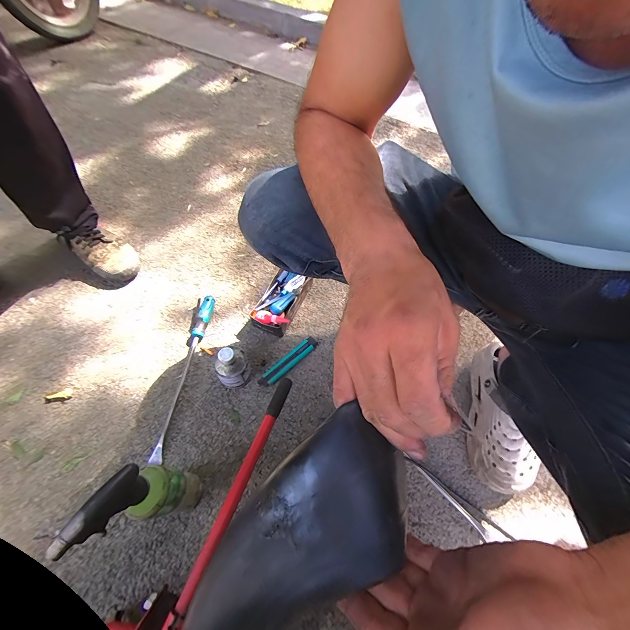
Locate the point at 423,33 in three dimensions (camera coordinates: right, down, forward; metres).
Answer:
(0.078, -0.202, 0.212)

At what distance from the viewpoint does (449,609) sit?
0.186 metres

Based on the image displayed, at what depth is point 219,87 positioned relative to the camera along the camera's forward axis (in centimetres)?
136.0

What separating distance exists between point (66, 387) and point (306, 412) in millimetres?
480

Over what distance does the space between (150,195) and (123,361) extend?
0.557m

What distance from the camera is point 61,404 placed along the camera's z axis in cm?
57.3

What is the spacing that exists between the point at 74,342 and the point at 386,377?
0.727 metres

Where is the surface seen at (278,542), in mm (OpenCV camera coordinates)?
(-23, 147, 191)

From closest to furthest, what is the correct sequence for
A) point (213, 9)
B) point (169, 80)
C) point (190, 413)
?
point (190, 413), point (169, 80), point (213, 9)

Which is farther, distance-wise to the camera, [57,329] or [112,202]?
[112,202]

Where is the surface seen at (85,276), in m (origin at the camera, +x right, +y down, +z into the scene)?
(-0.558, -0.093, 0.720)

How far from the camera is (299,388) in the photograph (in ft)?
2.079

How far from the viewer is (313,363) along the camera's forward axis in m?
0.663

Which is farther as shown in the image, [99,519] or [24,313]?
[24,313]

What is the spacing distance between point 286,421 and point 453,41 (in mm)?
583

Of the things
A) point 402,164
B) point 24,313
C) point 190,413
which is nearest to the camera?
point 402,164

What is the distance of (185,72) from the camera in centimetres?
146.4

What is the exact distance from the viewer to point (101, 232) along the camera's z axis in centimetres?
71.6

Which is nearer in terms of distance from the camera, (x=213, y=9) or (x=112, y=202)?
(x=112, y=202)

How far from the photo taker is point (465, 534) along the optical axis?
51.8 cm

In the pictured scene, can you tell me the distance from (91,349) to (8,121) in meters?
0.432

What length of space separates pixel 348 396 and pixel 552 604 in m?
0.139

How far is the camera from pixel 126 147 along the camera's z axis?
102.1 centimetres
